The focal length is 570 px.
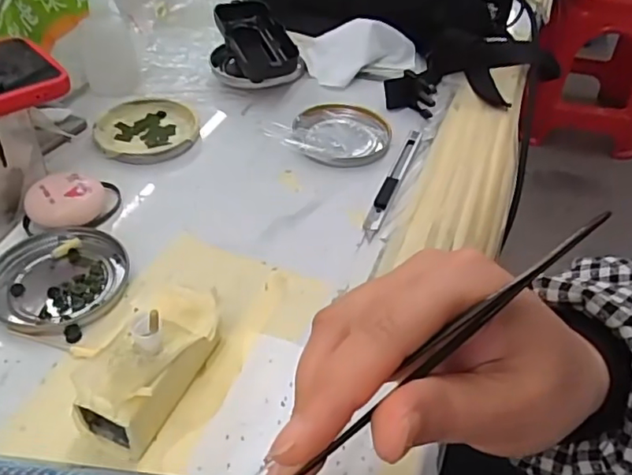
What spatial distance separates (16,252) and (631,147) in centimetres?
190.0

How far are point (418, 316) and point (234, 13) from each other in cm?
46.4

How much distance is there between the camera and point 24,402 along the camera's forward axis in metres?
0.29

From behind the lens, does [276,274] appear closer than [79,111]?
Yes

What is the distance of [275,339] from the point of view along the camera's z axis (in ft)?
1.05

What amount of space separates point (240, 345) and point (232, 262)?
6.4cm

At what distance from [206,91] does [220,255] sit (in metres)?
0.21

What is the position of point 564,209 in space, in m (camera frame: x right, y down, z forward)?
(0.780, -0.088, 1.789)

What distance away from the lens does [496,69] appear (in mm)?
535

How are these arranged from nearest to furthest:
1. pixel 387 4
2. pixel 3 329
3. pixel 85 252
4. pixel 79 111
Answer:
pixel 3 329 < pixel 85 252 < pixel 79 111 < pixel 387 4

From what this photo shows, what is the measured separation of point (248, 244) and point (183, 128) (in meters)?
0.14

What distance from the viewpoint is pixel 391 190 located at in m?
0.41

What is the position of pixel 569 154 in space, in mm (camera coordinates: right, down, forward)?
(766, -251, 1724)

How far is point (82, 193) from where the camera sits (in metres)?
0.37

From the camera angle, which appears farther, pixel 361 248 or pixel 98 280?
pixel 361 248

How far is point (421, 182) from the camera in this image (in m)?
0.42

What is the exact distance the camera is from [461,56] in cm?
52.5

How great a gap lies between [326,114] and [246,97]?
0.08 meters

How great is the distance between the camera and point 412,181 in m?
0.43

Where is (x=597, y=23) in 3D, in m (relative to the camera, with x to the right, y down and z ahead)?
(0.821, -0.624, 1.663)

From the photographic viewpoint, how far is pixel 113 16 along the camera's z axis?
20.13 inches

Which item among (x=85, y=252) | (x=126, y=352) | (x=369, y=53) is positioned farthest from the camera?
(x=369, y=53)

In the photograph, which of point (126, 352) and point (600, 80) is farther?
point (600, 80)
